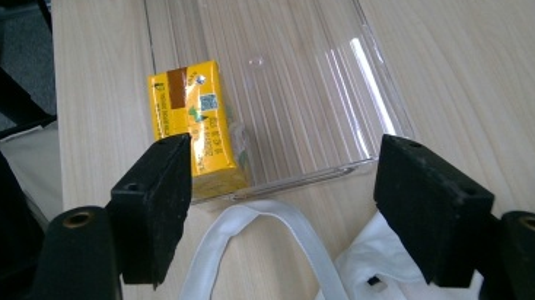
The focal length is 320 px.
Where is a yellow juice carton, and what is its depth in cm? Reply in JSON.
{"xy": [190, 109], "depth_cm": 16.8}
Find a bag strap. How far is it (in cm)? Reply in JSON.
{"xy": [241, 214], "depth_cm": 24.2}
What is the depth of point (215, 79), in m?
0.173
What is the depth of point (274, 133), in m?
0.282
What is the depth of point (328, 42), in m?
0.306
